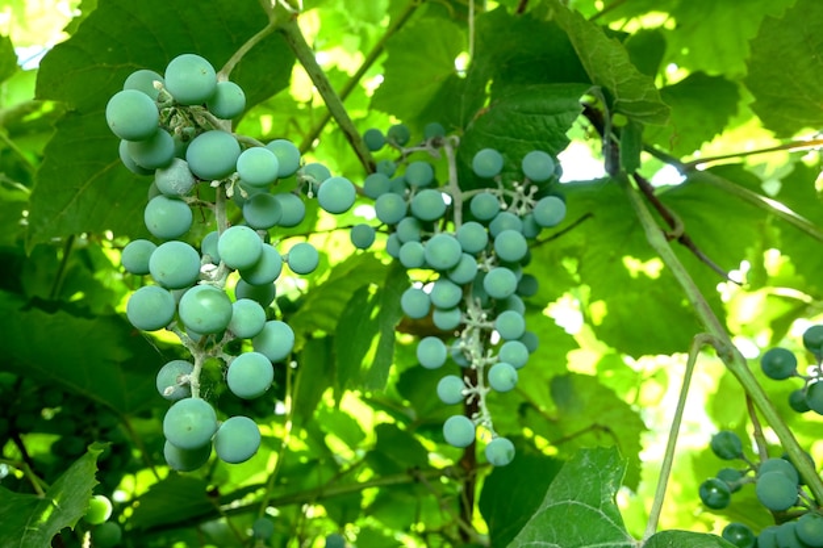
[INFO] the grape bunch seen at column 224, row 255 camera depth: 36.1 cm.
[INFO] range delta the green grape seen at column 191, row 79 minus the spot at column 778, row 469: -10.5 cm.
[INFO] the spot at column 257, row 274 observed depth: 37.9 cm.
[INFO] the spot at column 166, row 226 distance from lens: 38.4 cm.
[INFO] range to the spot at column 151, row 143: 37.8 cm.
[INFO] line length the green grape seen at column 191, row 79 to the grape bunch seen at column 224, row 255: 5.5 cm.
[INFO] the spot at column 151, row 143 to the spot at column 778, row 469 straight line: 26.5 cm.
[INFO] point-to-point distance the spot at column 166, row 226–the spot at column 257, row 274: 3.3 cm.
